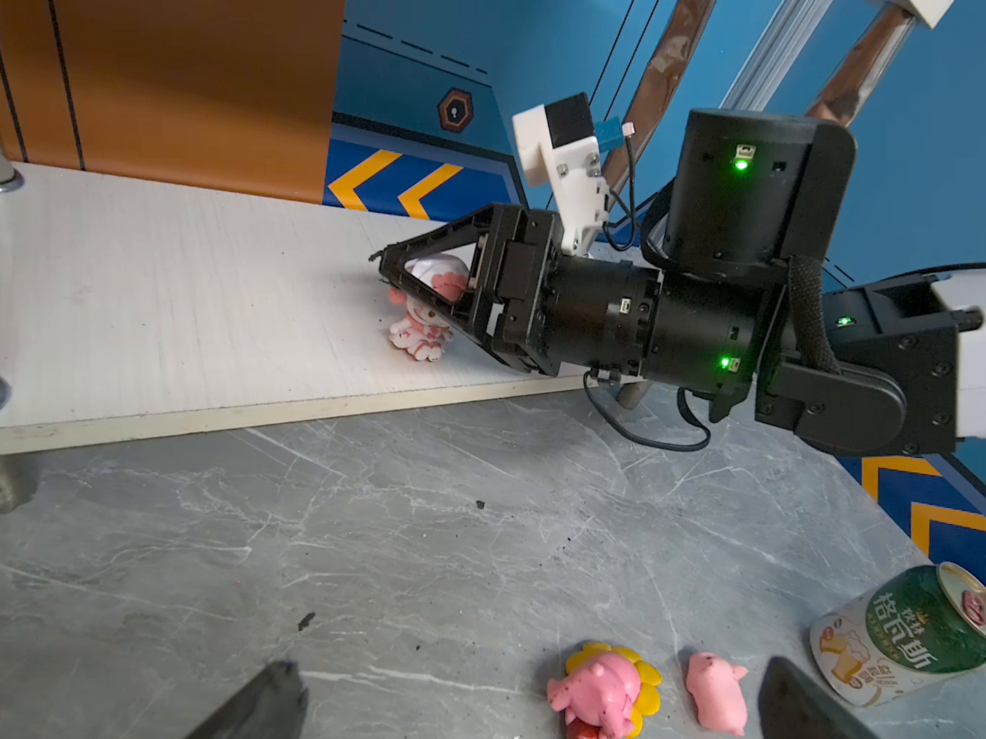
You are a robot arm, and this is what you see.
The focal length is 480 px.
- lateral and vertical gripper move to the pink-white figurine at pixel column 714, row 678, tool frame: 12.2 centimetres to the right, 19.4 centimetres down.
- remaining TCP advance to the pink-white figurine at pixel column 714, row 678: 14.1 centimetres.
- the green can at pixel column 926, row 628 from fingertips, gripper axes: 26.6 centimetres to the right, 17.1 centimetres down, 15.7 centimetres forward.
